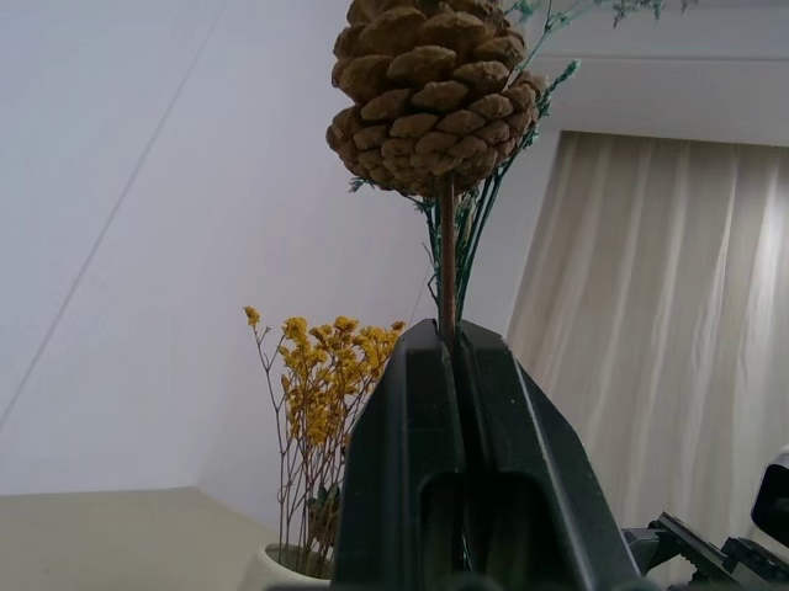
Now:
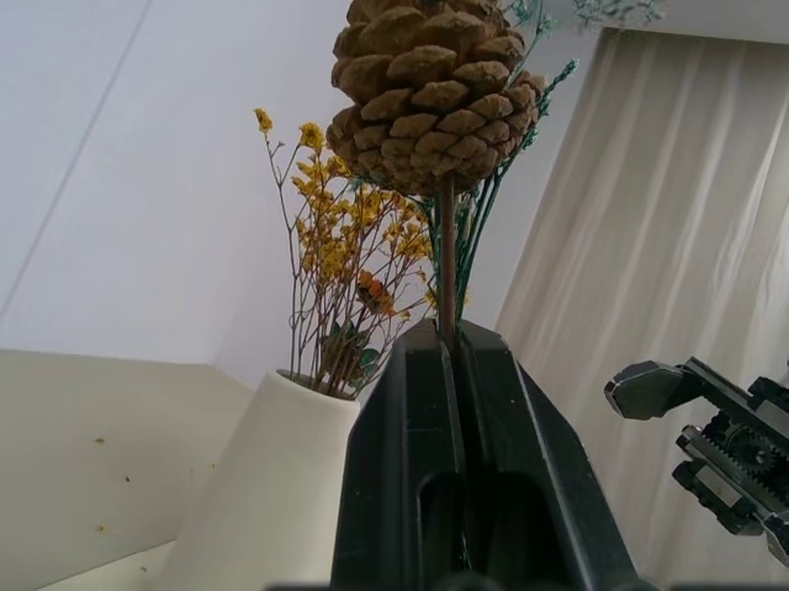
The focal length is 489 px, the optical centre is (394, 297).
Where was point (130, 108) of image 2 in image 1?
[119, 247]
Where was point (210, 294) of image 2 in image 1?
[196, 412]
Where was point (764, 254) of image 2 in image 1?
[737, 331]
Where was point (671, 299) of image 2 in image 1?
[654, 381]
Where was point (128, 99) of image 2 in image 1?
[118, 238]
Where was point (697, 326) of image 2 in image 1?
[683, 407]
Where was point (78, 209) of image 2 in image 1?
[66, 347]
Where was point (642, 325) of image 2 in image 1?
[630, 408]
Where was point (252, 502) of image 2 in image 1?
out of view
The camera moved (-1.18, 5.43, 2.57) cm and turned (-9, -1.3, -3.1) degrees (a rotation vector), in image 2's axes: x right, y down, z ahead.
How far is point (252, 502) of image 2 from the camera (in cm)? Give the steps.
Same point in image 1: out of view, so can't triangulate
Depth by eye ≈ 25.6 cm
